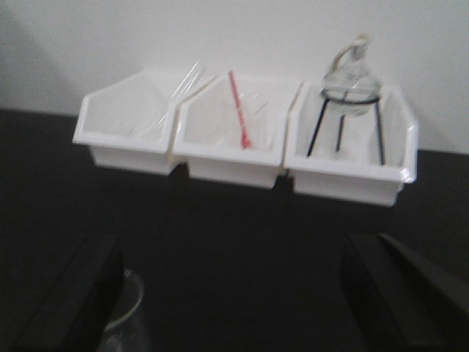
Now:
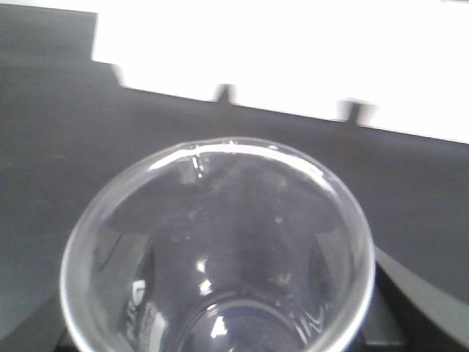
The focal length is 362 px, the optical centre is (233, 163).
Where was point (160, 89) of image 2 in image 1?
[127, 164]
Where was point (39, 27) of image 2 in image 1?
[26, 125]
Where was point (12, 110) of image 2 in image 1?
out of view
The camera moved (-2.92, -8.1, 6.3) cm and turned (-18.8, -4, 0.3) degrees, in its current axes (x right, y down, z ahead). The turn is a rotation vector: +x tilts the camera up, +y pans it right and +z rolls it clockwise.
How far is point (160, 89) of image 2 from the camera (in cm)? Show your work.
In image 1: (127, 164)
Lens distortion: small
Without the rotation = (127, 164) rotated by (18.8, 4, -0.3) degrees = (149, 42)
Parallax in y = 42 - 89 = -47 px
Pixels from centre = 42 - 163 = -121 px
Depth = (focal length * move down - pixels from centre * move ahead) / parallax = (362 * (-8.1) - (-121) * 6.3) / (-47) = (-2932.2 - (-762.3)) / (-47) = -2169.9 / (-47) = 46.2 cm
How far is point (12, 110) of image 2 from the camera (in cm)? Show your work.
In image 1: out of view, so can't triangulate
Estimated depth ~ 50.0 cm
